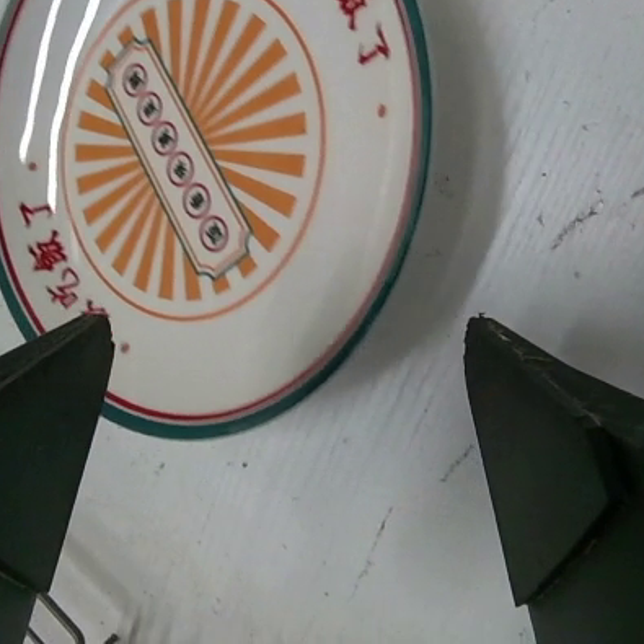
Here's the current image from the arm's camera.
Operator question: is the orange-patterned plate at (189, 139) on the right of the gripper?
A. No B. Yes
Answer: A.
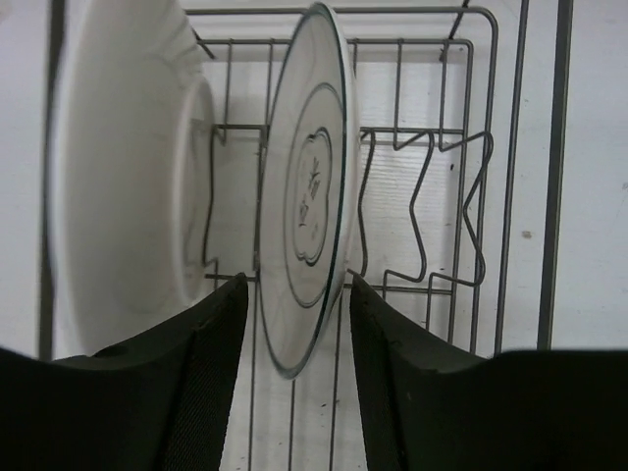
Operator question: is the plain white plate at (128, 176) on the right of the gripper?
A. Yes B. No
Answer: B.
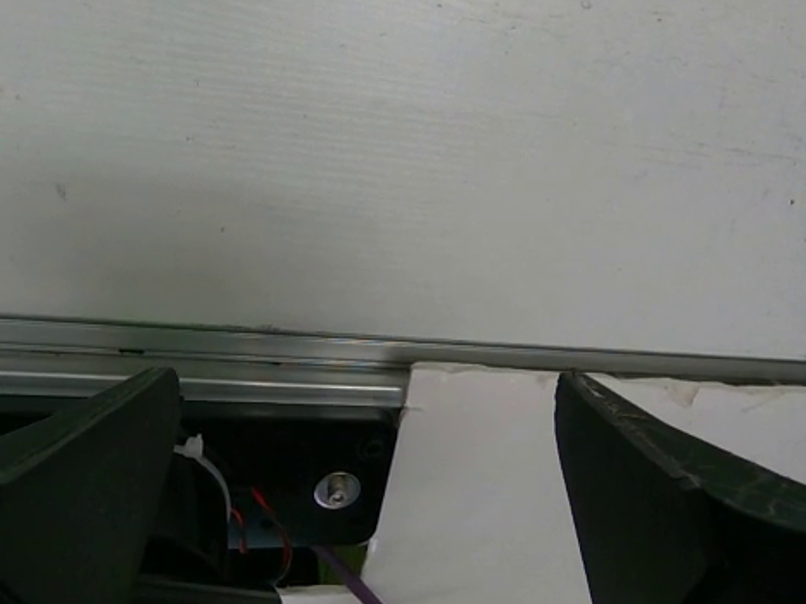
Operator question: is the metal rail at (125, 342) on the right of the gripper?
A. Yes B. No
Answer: B.
